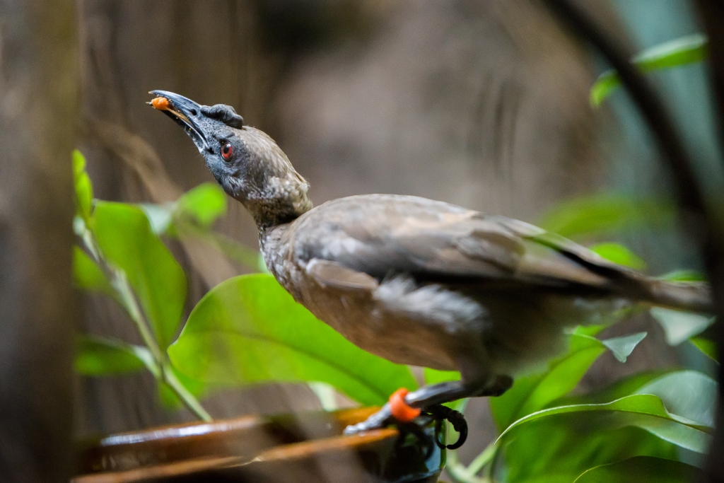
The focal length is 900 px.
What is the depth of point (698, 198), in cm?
24.4
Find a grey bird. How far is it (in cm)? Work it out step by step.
Position in the image: (420, 269)
Endpoints: (155, 103), (711, 307)
Size in the image = √((711 − 155)² + (307 − 103)²) = 592 px
True size ≈ 25.8 cm
Depth = focal length × true size ÷ size in the image = 900 × 25.8 ÷ 592 = 39.2 cm
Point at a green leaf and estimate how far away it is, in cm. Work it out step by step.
Position in the image: (275, 343)
Endpoints: (188, 319), (414, 382)
Size in the image = √((414 − 188)² + (382 − 319)²) = 235 px
True size ≈ 12.0 cm
Depth = focal length × true size ÷ size in the image = 900 × 12.0 ÷ 235 = 46.0 cm
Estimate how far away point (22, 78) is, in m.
0.402
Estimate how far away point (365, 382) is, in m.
0.476
